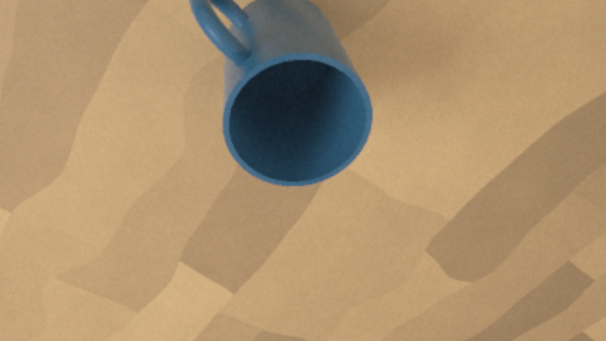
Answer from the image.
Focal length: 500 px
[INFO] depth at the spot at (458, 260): 0.45 m
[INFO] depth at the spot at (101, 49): 0.31 m
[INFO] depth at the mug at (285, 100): 0.34 m
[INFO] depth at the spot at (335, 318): 0.48 m
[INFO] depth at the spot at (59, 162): 0.35 m
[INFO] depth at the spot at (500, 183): 0.41 m
